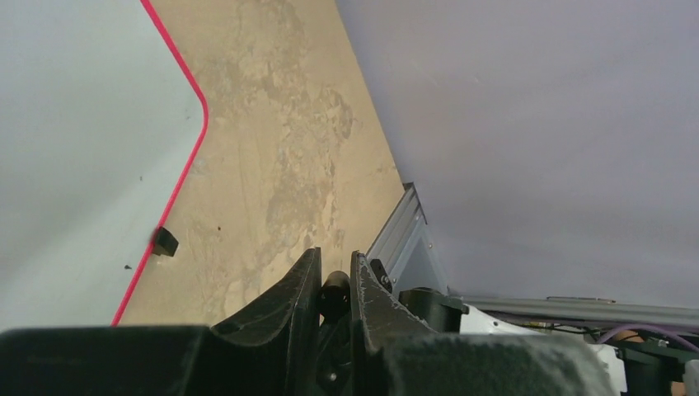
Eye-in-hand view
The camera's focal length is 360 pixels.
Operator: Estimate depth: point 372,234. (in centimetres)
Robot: around 57 centimetres
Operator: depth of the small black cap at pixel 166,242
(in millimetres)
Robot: around 269 millimetres
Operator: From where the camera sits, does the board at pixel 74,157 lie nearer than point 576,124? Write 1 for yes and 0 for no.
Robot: 1
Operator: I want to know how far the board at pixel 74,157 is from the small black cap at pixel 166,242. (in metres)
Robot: around 0.10 metres
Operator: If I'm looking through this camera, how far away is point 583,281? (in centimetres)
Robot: around 64 centimetres
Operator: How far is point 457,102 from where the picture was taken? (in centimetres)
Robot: around 57 centimetres
